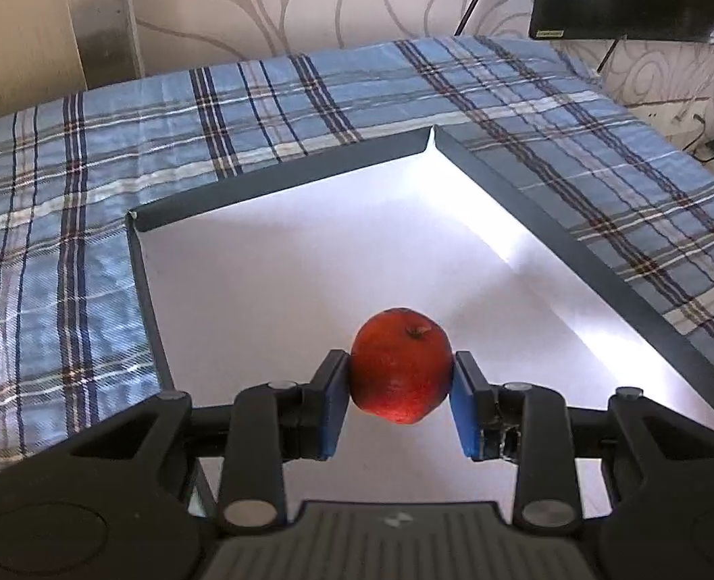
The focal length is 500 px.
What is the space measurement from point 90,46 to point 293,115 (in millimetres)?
228

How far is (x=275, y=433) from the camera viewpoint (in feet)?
0.278

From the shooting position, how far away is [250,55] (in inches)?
20.21

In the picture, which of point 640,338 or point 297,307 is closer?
point 640,338

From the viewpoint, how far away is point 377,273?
24.5 cm

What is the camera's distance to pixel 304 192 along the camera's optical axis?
0.842ft

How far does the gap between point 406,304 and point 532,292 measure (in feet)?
0.204

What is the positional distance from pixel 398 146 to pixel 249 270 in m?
0.105

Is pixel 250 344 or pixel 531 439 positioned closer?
pixel 531 439

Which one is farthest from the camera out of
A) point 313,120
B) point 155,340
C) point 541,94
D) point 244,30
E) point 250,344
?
point 244,30

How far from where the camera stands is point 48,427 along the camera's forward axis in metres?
0.187

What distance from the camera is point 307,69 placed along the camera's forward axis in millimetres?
384

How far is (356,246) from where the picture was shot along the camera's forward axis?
0.837 ft

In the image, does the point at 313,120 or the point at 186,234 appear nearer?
the point at 186,234

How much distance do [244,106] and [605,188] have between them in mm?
267

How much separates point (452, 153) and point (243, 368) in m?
0.155

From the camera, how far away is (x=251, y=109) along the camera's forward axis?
1.173 ft

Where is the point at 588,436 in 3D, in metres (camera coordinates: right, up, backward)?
(0.044, -0.030, -0.089)

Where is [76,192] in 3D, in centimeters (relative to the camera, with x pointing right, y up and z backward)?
(-18.8, 6.0, -29.5)

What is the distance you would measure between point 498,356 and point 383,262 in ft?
0.244

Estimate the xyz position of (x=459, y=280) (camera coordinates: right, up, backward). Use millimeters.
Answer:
(49, 4, -241)

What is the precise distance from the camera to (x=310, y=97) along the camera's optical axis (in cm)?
36.8

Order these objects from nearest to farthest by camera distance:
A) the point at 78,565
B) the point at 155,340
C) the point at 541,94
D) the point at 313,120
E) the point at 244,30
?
the point at 78,565 < the point at 155,340 < the point at 313,120 < the point at 541,94 < the point at 244,30
